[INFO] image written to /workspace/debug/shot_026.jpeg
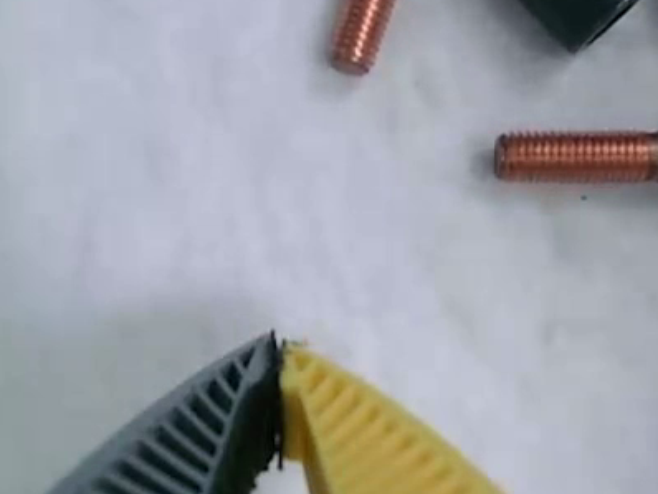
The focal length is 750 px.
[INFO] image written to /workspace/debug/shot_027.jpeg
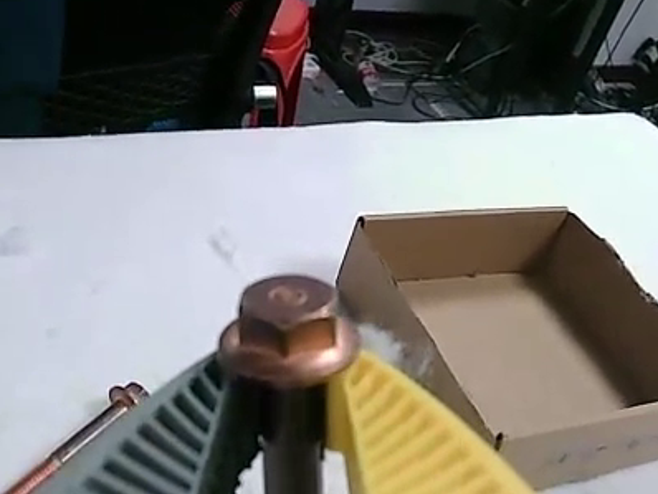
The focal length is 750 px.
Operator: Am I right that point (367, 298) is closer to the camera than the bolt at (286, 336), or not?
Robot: no
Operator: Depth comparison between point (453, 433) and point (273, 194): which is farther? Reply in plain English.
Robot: When point (453, 433) and point (273, 194) are compared by camera distance, the farther is point (273, 194).
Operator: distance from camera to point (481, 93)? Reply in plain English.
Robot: Point (481, 93) lies at roughly 1876 millimetres from the camera.
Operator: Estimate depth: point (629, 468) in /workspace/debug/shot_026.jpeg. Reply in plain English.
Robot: Looking through the camera, point (629, 468) in /workspace/debug/shot_026.jpeg is about 136 millimetres away.
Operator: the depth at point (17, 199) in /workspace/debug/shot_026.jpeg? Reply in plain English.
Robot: From the lens, point (17, 199) in /workspace/debug/shot_026.jpeg is about 139 millimetres away.
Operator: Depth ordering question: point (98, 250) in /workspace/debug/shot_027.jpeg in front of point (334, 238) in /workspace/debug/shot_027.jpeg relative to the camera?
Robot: yes
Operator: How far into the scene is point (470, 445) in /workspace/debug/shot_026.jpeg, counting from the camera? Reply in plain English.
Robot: Point (470, 445) in /workspace/debug/shot_026.jpeg appears at a camera distance of 136 millimetres.
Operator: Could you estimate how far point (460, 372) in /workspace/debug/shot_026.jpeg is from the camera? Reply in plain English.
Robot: From the lens, point (460, 372) in /workspace/debug/shot_026.jpeg is about 137 millimetres away.
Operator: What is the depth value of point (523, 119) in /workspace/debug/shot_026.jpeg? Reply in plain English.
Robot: The depth of point (523, 119) in /workspace/debug/shot_026.jpeg is 141 millimetres.
